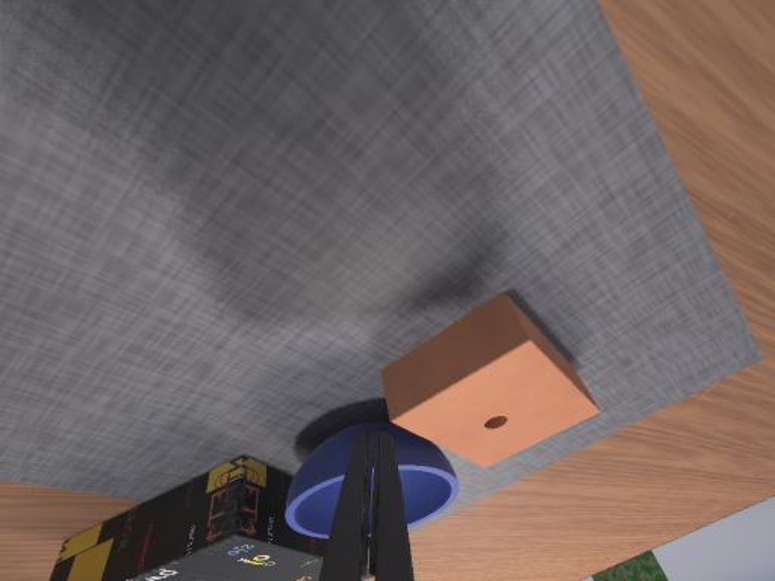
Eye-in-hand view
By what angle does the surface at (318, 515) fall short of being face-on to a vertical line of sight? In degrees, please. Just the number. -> 76
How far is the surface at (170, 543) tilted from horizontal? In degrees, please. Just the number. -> 90
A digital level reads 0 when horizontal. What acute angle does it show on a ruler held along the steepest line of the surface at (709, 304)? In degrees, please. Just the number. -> 0
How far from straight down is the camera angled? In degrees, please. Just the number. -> 43
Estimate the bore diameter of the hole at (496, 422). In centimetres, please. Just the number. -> 1.2
